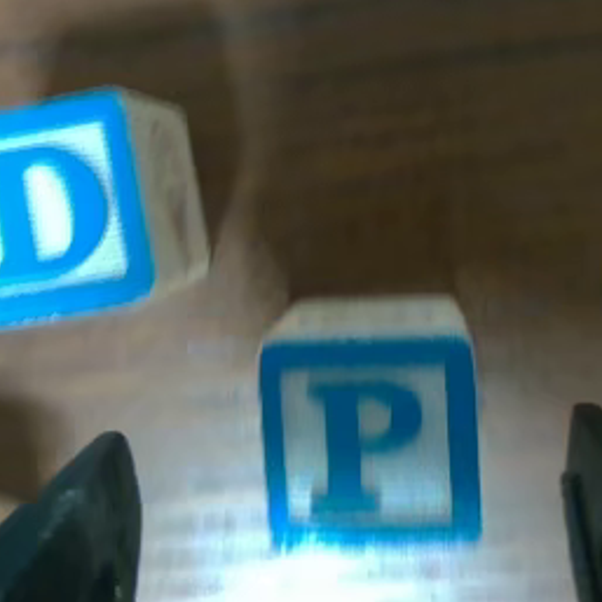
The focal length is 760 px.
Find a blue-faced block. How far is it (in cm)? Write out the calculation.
Location: (366, 357)
Edge pixels: (264, 425), (475, 416)
Size in the image = √((475 − 264)² + (425 − 416)²) = 211 px
Physical size ≈ 2.9 cm
Depth = focal length × physical size ÷ size in the image = 760 × 2.9 ÷ 211 = 10.4 cm
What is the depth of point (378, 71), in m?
0.134
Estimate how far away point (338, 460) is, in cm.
10.4
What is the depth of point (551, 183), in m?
0.131
